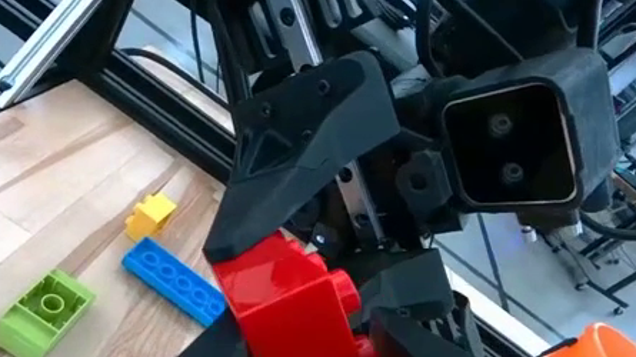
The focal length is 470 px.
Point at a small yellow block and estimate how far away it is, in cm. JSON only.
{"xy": [153, 212], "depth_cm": 37.1}
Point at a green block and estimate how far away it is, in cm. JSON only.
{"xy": [42, 317], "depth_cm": 27.8}
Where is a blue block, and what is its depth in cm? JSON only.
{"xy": [175, 283], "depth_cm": 36.2}
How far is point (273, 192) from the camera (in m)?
0.130
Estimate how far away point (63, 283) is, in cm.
29.3
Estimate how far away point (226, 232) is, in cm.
12.4
